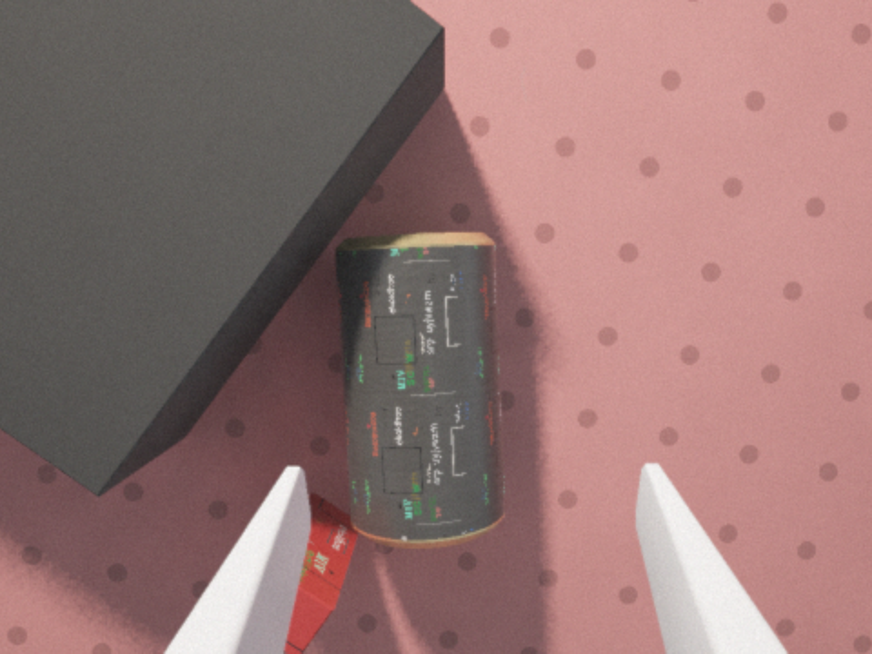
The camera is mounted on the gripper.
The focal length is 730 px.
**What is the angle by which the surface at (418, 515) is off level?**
Approximately 5°.

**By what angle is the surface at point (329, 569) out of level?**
Approximately 90°.

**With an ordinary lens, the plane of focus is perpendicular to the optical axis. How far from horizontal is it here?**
Approximately 5°.

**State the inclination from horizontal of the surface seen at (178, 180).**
Approximately 0°.

